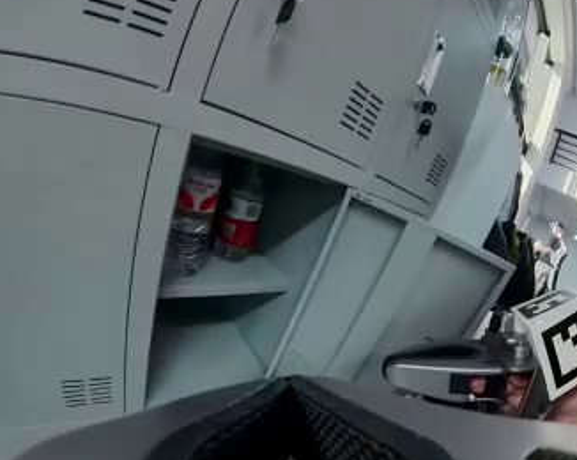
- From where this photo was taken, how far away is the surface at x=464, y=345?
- Approximately 228 millimetres.
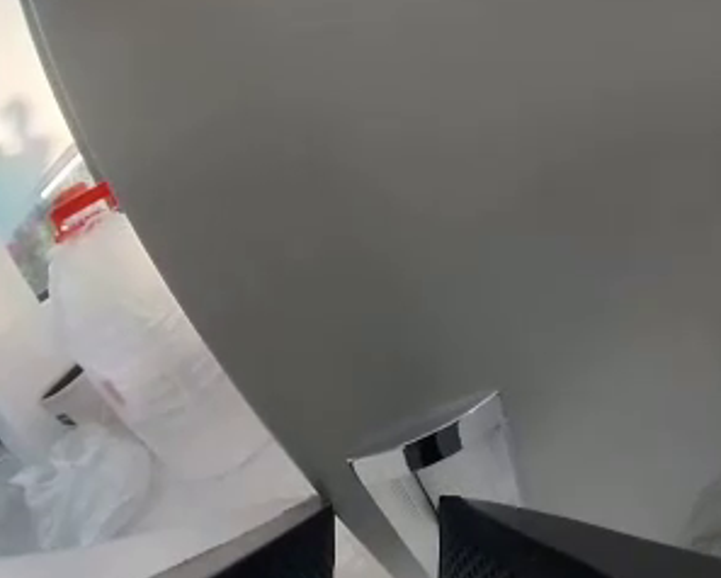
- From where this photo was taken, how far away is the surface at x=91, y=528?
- Approximately 496 millimetres.
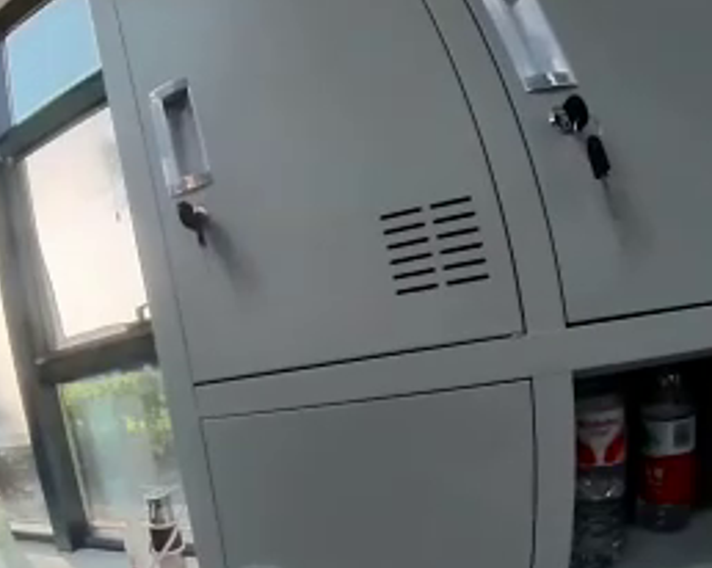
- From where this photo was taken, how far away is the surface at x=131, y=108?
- Approximately 355 millimetres.
